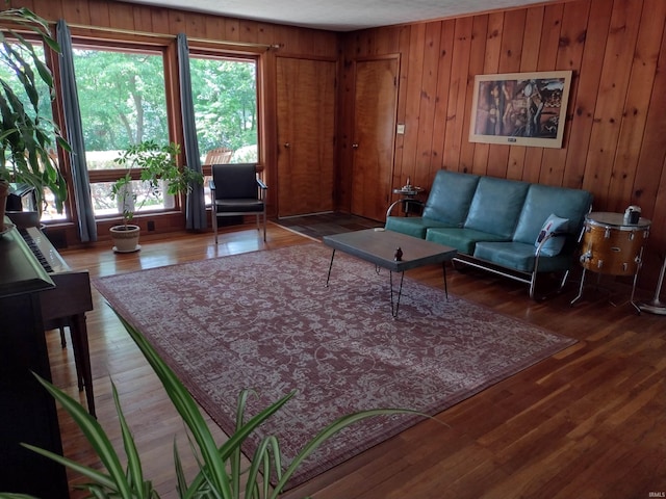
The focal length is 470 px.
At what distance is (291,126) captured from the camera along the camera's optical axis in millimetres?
6191

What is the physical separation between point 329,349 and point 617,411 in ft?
5.11

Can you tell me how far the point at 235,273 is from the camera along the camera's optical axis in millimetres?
4164

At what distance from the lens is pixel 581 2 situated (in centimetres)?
393

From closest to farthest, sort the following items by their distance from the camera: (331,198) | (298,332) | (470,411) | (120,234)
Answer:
(470,411)
(298,332)
(120,234)
(331,198)

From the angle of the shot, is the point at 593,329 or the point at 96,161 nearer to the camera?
the point at 593,329

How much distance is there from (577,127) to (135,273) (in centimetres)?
406

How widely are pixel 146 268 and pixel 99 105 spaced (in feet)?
6.29

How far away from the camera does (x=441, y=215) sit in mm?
4879

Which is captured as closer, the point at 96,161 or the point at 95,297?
the point at 95,297

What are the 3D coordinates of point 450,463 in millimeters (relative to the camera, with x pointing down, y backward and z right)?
(904, -1992, 495)

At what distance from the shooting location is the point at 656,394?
2.51 m

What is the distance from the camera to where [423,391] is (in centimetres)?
250

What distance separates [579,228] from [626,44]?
1488 millimetres

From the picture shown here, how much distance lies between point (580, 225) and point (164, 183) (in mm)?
4315

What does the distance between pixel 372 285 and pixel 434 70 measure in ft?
8.92

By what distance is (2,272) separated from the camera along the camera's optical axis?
1335 mm

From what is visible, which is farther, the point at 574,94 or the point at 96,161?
the point at 96,161

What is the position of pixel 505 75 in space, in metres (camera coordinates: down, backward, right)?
(-1.68, -4.54, 1.66)

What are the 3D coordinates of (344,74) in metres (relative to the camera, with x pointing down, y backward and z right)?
(-2.37, -6.38, 0.16)

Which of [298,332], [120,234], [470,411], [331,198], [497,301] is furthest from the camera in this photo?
[331,198]

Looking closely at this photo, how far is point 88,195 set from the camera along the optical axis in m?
4.79

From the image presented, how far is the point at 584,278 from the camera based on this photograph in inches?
150
